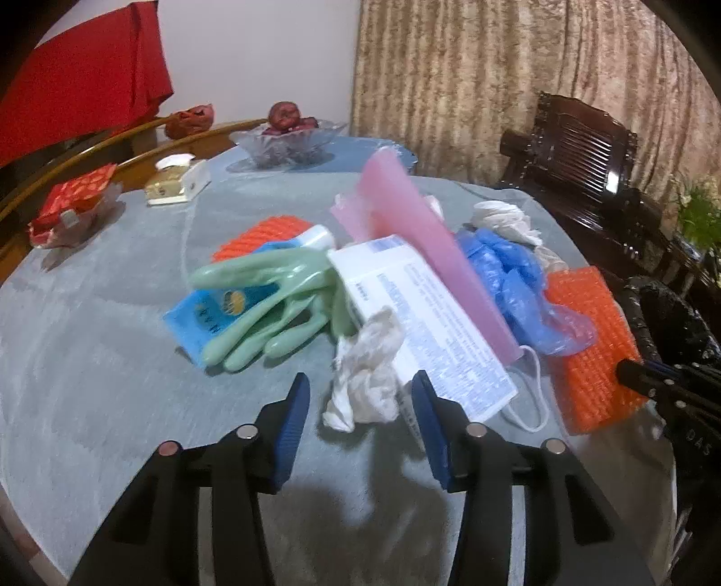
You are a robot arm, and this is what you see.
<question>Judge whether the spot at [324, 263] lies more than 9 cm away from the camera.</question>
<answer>yes</answer>
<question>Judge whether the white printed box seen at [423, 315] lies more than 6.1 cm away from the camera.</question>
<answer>yes</answer>
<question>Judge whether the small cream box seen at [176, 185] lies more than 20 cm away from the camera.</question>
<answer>yes</answer>
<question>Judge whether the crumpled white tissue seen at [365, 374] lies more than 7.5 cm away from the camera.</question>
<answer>yes</answer>
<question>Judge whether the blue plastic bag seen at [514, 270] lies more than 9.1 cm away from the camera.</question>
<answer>yes</answer>
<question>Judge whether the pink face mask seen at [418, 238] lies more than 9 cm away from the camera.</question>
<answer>yes</answer>
